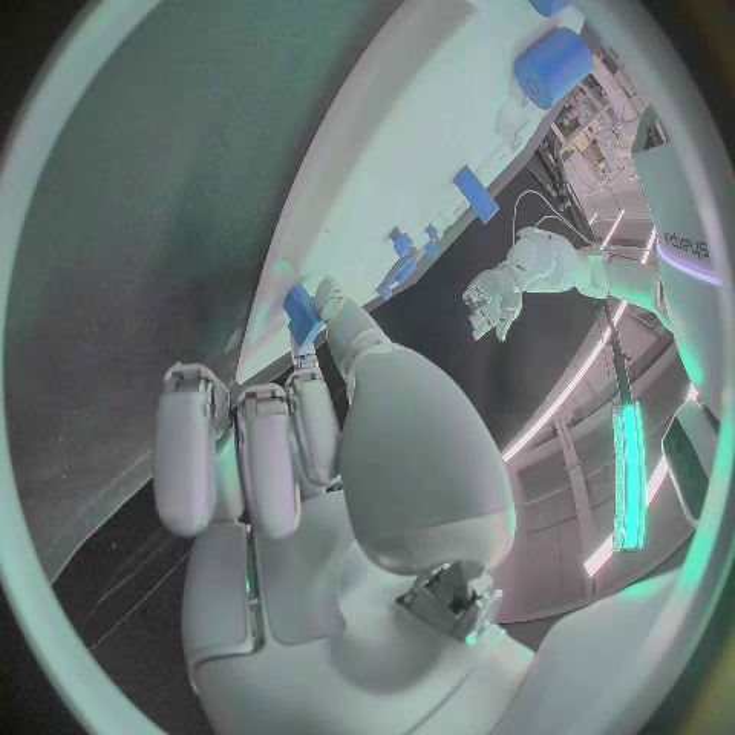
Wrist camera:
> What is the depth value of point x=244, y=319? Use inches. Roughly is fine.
4 in.
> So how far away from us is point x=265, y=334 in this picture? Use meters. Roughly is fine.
0.14 m.
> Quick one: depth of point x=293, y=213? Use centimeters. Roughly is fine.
7 cm.
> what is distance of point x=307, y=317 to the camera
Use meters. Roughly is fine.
0.11 m.
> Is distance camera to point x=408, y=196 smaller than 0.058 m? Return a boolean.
False
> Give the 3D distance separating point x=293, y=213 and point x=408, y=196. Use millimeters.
71 mm.
